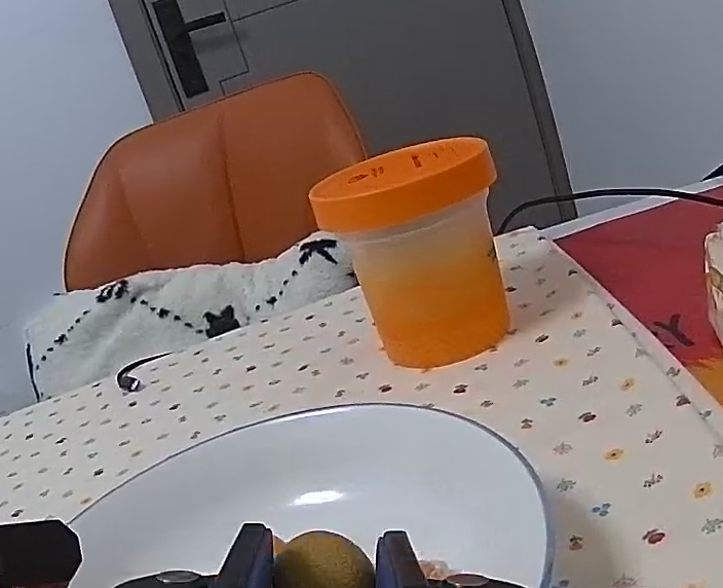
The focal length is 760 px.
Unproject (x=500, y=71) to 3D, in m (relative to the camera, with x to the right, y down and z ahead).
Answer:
(0.328, -0.526, 1.742)

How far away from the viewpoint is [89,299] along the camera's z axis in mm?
935

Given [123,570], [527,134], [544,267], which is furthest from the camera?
[527,134]

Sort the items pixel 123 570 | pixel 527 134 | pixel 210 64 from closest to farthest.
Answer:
pixel 123 570
pixel 210 64
pixel 527 134

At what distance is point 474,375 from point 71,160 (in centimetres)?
151.1

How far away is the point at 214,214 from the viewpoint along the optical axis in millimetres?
1015

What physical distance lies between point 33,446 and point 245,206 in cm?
56.2

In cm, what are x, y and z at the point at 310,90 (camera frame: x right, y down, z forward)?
(-6.2, -25.5, 94.0)

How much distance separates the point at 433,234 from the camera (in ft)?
1.283

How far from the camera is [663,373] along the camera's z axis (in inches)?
12.71

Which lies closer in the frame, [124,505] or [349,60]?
[124,505]

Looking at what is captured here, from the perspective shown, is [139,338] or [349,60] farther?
[349,60]

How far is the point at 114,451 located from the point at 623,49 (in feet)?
3.903

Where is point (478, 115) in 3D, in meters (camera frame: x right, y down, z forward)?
(0.274, -0.421, 1.766)

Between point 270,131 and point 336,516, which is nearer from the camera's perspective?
point 336,516

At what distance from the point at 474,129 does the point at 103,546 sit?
1607mm

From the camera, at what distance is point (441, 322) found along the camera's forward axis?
0.410 m

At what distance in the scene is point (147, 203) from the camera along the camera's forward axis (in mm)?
1018

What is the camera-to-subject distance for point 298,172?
0.940 meters

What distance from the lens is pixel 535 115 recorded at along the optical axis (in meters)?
1.782

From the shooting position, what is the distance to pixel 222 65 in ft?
5.422

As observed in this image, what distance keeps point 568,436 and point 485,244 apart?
13.0 cm

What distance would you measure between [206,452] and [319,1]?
150.6 centimetres
